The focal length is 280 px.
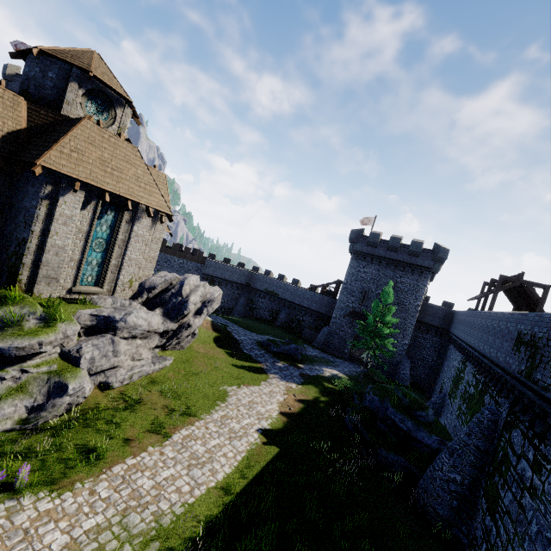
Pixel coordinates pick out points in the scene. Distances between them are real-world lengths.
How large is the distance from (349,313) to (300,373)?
46.2 ft

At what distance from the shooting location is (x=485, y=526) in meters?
10.4

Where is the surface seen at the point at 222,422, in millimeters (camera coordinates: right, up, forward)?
(-2835, -7859, 14750)

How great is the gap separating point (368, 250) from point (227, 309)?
25.9m

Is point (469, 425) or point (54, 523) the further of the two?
point (469, 425)

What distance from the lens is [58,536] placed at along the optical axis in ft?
24.7

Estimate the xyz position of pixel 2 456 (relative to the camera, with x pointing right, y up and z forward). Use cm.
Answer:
(-909, -603, 916)

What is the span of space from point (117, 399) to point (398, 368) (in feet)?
101

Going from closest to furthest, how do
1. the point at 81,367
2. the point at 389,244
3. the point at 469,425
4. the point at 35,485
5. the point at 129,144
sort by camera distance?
the point at 35,485 → the point at 81,367 → the point at 469,425 → the point at 129,144 → the point at 389,244

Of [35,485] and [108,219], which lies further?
[108,219]

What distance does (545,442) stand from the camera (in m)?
8.38

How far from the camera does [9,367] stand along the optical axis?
1066 centimetres

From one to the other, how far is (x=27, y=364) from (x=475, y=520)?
19232 mm

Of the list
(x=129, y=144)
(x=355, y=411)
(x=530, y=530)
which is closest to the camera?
(x=530, y=530)

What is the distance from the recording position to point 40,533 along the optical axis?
7.48 metres

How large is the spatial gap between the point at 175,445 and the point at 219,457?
6.57ft

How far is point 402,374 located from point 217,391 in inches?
979

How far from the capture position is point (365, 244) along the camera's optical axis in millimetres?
36688

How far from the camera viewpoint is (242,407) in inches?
659

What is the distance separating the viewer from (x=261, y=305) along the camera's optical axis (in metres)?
47.6

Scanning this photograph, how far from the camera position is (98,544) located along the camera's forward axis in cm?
765

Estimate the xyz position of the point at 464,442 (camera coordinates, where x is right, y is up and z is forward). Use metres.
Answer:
(8.80, -7.76, 12.84)
